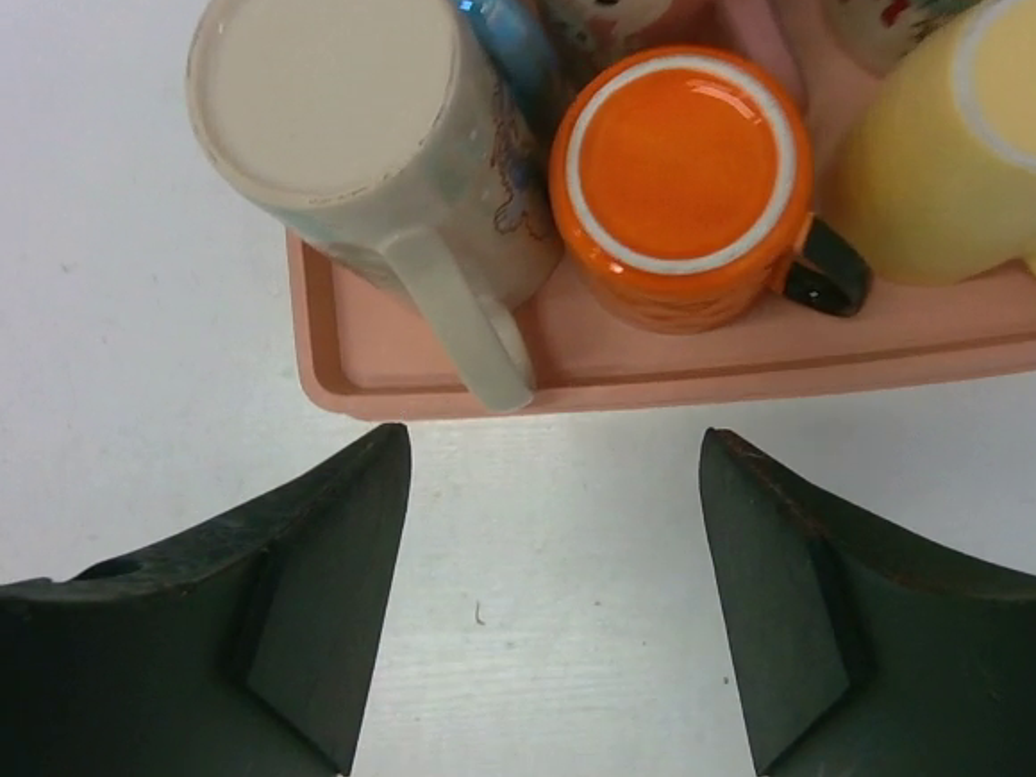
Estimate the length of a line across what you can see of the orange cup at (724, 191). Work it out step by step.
True size ≈ 7.7 cm
Edge pixels: (576, 258), (809, 154)
Size in pixels = √((809 - 576)² + (258 - 154)²) = 255 px
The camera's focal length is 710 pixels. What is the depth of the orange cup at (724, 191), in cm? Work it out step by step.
Depth = focal length · true size / size in pixels = 710 · 7.7 / 255 = 21.4 cm
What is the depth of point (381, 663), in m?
0.320
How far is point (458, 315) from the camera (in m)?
0.217
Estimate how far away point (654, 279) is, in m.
0.215
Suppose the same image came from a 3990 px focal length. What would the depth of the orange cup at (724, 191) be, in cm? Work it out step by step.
Depth = focal length · true size / size in pixels = 3990 · 7.7 / 255 = 120.5 cm
